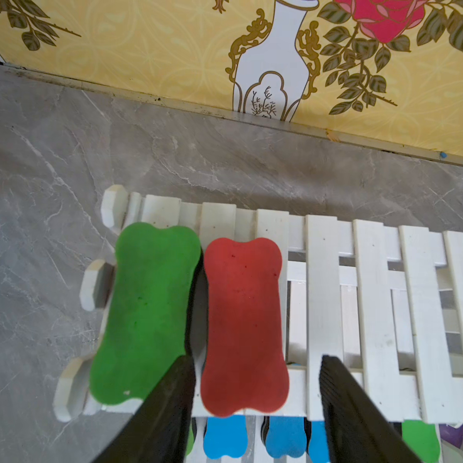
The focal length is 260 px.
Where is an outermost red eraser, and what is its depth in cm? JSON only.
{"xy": [245, 380], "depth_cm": 11.0}
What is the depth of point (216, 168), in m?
0.472
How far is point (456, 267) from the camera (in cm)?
16.3
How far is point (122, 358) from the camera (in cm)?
10.6
